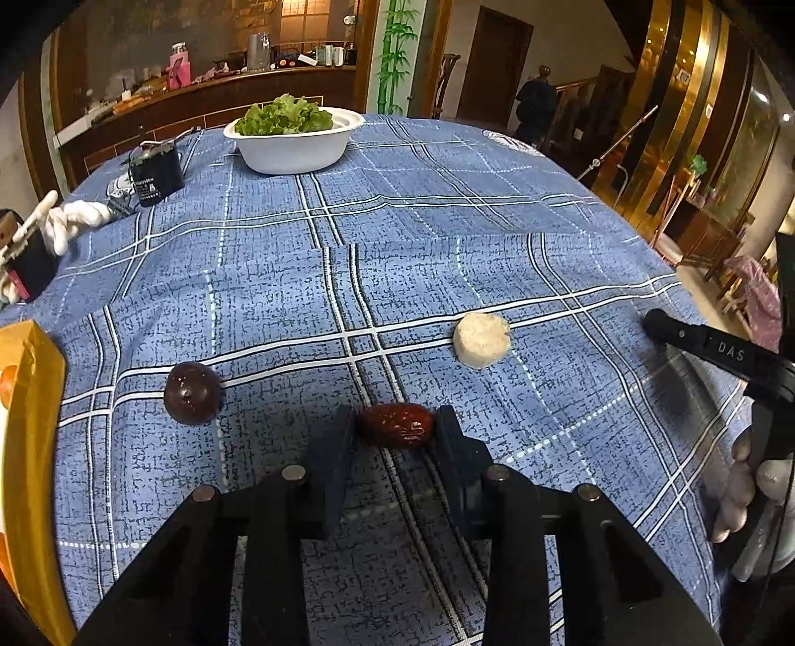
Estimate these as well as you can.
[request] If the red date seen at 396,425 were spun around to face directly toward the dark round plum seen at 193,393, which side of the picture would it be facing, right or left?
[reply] left
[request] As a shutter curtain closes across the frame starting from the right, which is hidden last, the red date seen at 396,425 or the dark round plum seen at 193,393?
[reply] the dark round plum
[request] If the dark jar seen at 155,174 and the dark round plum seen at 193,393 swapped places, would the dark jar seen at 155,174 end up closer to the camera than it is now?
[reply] yes
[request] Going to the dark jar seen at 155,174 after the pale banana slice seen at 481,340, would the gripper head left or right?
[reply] left
